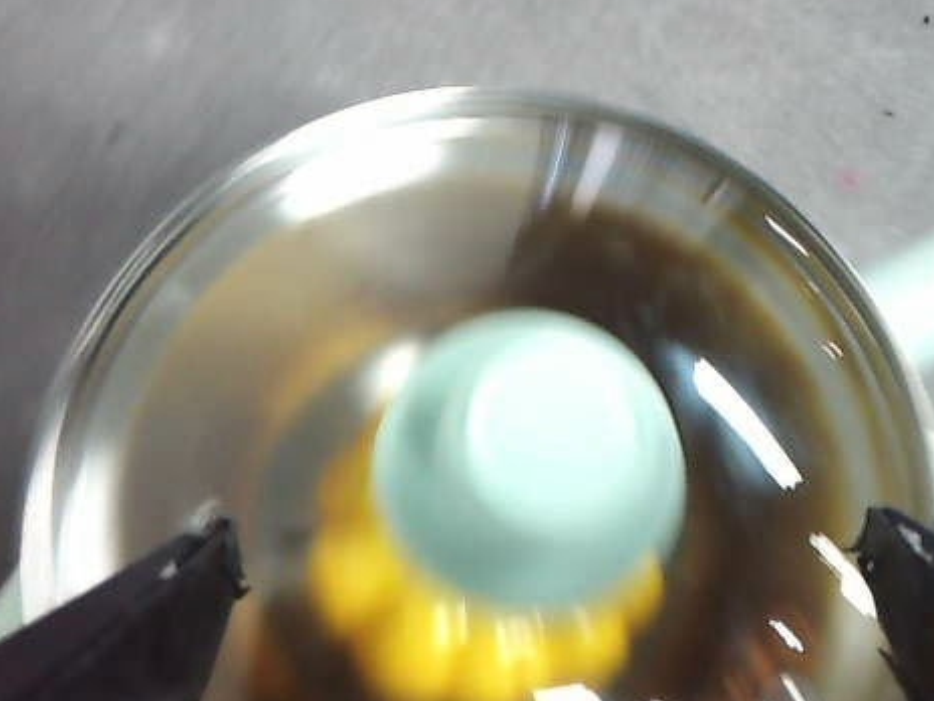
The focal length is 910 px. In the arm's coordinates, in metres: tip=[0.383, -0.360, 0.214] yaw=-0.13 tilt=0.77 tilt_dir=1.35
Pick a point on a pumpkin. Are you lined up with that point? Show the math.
Pumpkin: pixel (439, 627)
Going straight down, the gripper lands at: (556, 550)
Offset right in the image ≈ -0.017 m
Offset up in the image ≈ -0.007 m
Image right, in the arm's axes = (cos(yaw), sin(yaw)) = (cos(-0.13), sin(-0.13)) = (0.992, -0.130)
Image up, in the arm's axes = (-sin(yaw), cos(yaw)) = (0.130, 0.992)
Move = offset right · image right + offset up · image up = -0.017 · (0.992, -0.130) + (-0.007) · (0.130, 0.992) = (-0.018, -0.005) m
Goal = tip + move = (0.383, -0.360) + (-0.018, -0.005) = (0.365, -0.365) m
Distance to move = √((-0.018)² + (-0.005)²) = 0.019 m
Lined up (within 0.02 m)? 0.019 < 0.02, so yes
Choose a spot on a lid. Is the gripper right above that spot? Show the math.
Lid: pixel (480, 446)
Going straight down, the gripper lands at: (556, 550)
Offset right in the image ≈ -0.012 m
Offset up in the image ≈ 0.013 m
Image right, in the arm's axes = (cos(yaw), sin(yaw)) = (cos(-0.13), sin(-0.13)) = (0.992, -0.130)
Image up, in the arm's axes = (-sin(yaw), cos(yaw)) = (0.130, 0.992)
Move = offset right · image right + offset up · image up = -0.012 · (0.992, -0.130) + 0.013 · (0.130, 0.992) = (-0.010, 0.014) m
Goal = tip + move = (0.383, -0.360) + (-0.010, 0.014) = (0.373, -0.346) m
Distance to move = √((-0.010)² + 0.014²) = 0.017 m
Lined up (within 0.02 m)? 0.017 < 0.02, so yes
